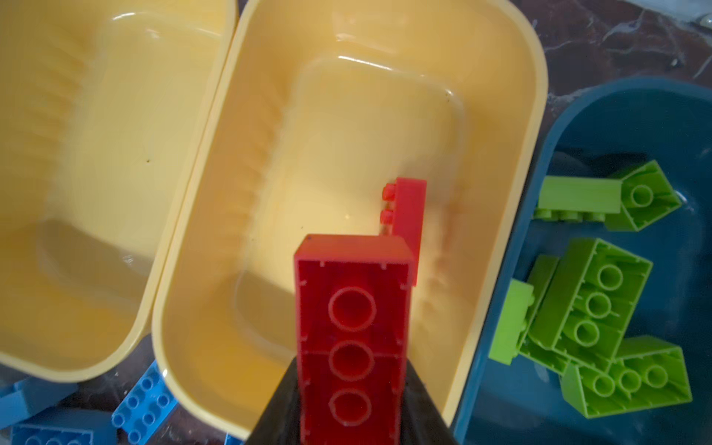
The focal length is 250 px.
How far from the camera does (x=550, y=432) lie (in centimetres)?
18.0

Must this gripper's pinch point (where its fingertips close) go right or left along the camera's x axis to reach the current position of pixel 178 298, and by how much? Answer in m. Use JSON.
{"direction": "left", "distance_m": 0.094}

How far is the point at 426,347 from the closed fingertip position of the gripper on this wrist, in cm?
8.2

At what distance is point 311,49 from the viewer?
18.2 cm

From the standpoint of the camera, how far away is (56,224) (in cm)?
20.3

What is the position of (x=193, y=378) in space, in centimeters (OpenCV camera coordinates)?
(-8.4, 7.9, 13.8)

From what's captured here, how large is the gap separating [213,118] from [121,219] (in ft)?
0.452

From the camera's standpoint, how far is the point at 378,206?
189 mm

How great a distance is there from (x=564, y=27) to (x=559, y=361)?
0.224 metres

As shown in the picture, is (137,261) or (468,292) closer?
(468,292)

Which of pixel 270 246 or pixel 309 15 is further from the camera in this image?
pixel 270 246

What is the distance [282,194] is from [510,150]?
150 millimetres

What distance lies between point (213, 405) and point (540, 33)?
31.6cm

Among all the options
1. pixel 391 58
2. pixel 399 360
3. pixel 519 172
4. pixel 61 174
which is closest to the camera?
pixel 399 360

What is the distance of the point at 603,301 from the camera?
5.55 inches

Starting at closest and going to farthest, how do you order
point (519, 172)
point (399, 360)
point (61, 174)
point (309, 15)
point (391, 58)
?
1. point (399, 360)
2. point (519, 172)
3. point (309, 15)
4. point (391, 58)
5. point (61, 174)

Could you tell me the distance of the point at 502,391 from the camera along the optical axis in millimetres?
182

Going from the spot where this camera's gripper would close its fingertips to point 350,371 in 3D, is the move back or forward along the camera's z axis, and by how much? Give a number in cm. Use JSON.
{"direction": "back", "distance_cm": 2.4}

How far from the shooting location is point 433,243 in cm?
18.2

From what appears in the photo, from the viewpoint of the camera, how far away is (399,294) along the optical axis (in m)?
0.072

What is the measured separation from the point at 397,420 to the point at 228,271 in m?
0.152

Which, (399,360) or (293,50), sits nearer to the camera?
(399,360)

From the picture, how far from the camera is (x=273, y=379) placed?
16.4cm

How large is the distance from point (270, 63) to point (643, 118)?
0.712 ft

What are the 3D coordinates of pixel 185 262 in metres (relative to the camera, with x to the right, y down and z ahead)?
(-0.090, 0.020, 0.140)

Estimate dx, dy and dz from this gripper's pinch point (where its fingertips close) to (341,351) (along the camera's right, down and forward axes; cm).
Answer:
(-0.1, -1.5, -2.0)

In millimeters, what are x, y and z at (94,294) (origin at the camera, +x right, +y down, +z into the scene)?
(-198, 51, 197)
